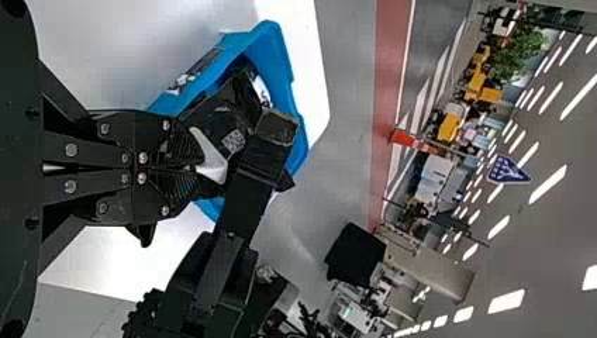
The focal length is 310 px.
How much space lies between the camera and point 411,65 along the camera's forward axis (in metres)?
4.18

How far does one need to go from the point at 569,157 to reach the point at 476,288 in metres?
2.69

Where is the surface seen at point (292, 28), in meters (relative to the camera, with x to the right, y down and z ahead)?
(-0.012, -0.248, 0.540)

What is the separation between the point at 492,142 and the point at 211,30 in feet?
34.85

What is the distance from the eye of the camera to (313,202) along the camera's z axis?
3.21 meters

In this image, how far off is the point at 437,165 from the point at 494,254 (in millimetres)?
2808

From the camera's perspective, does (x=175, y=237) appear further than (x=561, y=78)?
No

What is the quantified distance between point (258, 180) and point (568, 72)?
9001 millimetres

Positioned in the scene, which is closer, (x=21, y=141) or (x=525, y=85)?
(x=21, y=141)

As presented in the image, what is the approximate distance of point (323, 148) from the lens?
112.46 inches

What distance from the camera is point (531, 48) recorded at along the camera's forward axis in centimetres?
867.5

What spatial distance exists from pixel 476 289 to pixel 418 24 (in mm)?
4679

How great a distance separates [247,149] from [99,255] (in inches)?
13.15

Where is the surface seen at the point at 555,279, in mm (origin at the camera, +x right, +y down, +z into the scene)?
(2954, 1288, 3476)

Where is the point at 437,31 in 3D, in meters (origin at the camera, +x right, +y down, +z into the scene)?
(2.078, -2.050, 4.546)

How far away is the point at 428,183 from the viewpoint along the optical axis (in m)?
8.07

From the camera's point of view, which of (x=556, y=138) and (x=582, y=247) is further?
(x=556, y=138)

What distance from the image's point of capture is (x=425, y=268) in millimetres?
6531

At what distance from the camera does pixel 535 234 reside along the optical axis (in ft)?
14.66

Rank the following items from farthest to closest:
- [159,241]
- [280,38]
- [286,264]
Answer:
[286,264]
[159,241]
[280,38]

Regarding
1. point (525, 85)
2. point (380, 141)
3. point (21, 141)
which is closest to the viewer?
point (21, 141)

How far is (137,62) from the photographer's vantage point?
0.34 m

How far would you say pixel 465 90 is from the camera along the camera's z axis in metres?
8.21
